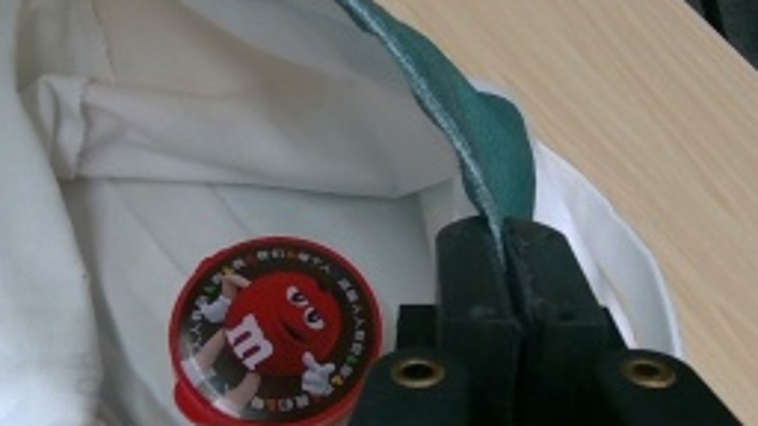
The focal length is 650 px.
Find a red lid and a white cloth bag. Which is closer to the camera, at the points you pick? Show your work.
Red lid: at (276, 312), depth: about 19.7 cm
White cloth bag: at (119, 96), depth: about 27.6 cm
Compare the depths: 19.7 < 27.6
Closer to the camera: red lid
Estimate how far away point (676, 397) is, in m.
0.07
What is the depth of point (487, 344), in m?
0.08
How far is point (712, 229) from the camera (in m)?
0.36
